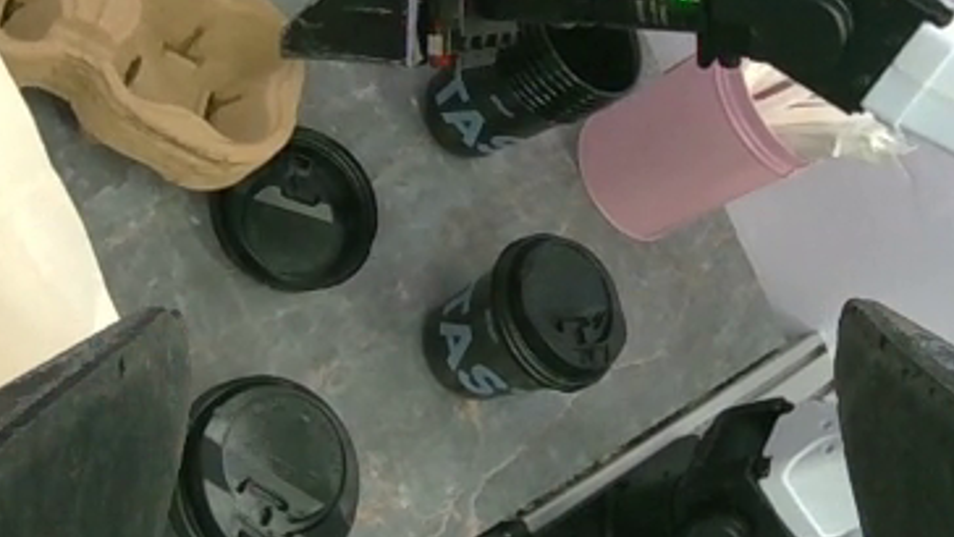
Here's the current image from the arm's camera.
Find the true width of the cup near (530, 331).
Best guess: 0.111 metres.

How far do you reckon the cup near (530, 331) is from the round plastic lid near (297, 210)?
Just about 0.149 metres.

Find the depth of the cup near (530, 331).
The cup near (530, 331) sits about 0.607 metres away.

